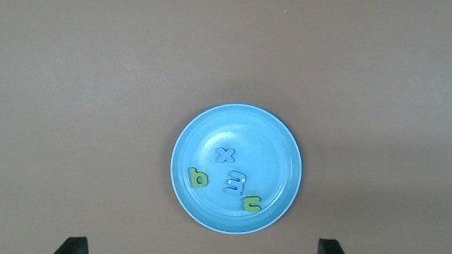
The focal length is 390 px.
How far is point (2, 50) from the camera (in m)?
0.62
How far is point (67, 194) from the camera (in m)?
0.62
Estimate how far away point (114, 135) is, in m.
0.62
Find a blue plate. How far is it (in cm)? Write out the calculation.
Pixel: (236, 160)
Edge pixels: (171, 169), (301, 169)
Size in the image = 301 - 171 = 130 px
Actual size: about 19.9 cm
Depth = focal length * actual size / size in the image = 390 * 19.9 / 130 = 59.7 cm
